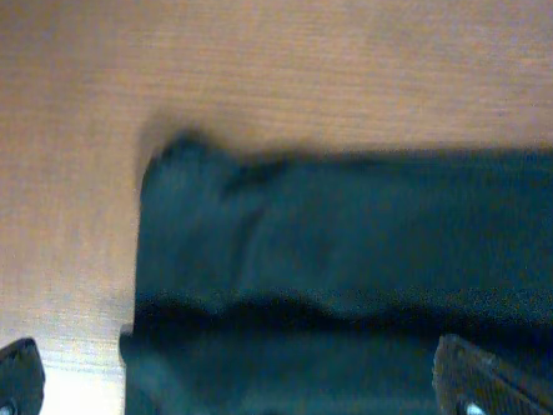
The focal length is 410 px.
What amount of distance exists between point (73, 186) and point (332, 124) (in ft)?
0.548

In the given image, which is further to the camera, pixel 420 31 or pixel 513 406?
pixel 420 31

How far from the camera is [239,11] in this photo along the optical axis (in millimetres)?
248

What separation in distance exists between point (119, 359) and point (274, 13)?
0.778 feet

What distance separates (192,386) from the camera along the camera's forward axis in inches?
9.68

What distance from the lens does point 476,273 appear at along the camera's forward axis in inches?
10.02

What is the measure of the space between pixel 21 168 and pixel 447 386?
262 mm

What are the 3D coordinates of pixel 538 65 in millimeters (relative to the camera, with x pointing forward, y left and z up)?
(253, -154, 83)

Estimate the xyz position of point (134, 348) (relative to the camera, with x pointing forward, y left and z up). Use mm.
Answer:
(247, 90, -89)

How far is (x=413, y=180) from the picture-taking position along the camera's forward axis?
0.252 metres

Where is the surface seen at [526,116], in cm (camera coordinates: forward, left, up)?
(25.3, -14.7, 5.4)

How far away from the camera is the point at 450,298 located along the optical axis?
25.4 centimetres

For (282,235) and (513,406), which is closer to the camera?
(513,406)

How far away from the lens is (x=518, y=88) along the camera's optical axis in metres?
0.253

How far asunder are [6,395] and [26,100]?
226 millimetres

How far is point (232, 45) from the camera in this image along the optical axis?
24.8 centimetres

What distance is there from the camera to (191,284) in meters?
0.250

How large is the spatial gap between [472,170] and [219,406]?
0.211 m

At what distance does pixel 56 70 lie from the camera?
245mm

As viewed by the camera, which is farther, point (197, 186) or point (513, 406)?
point (197, 186)

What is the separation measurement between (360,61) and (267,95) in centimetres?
5.9
